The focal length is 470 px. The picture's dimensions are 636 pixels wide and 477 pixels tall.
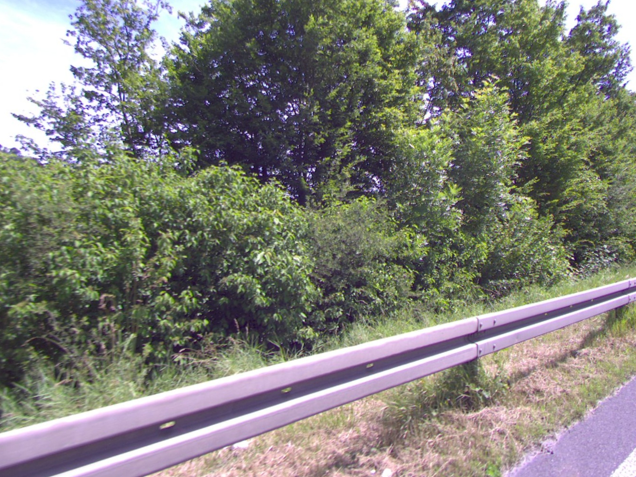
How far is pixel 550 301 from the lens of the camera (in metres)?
8.49

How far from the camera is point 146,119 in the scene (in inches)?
396

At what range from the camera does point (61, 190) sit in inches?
159

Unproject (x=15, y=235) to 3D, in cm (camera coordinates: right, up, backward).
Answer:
(-257, 2, -391)

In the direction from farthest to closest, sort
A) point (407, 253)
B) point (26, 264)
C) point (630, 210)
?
point (630, 210) → point (407, 253) → point (26, 264)

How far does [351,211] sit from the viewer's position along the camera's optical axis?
6.88 m

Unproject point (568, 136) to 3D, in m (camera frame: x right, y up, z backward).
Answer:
(7.58, 3.00, -14.62)

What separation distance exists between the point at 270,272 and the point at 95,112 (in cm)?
654

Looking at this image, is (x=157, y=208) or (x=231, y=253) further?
(x=231, y=253)

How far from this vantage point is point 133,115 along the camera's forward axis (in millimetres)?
10002

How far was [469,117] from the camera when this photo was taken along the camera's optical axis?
33.2 ft

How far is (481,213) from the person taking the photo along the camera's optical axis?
10269mm

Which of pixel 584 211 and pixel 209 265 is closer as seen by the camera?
pixel 209 265

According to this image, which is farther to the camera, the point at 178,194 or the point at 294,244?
the point at 294,244

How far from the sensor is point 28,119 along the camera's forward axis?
9.97 meters

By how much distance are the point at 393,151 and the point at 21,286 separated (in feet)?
23.0

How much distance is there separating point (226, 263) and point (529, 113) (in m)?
13.6

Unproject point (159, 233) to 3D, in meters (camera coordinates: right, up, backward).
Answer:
(-1.63, 0.05, -4.80)

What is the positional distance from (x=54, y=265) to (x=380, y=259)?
5.04 metres

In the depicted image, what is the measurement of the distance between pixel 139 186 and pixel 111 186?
1.03 ft

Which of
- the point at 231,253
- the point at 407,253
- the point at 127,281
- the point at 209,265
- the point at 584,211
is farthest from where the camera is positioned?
the point at 584,211

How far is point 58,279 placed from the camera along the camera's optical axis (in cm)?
376

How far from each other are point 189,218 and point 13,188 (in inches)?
66.0
